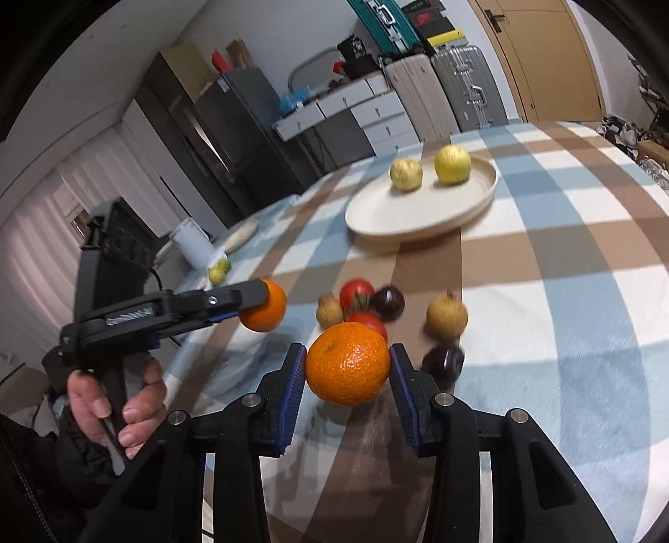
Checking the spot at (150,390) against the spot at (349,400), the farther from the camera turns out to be the spot at (150,390).
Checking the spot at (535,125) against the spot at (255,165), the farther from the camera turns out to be the spot at (255,165).
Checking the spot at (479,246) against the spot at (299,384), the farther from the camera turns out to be the spot at (479,246).
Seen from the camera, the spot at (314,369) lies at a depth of 4.1 in.
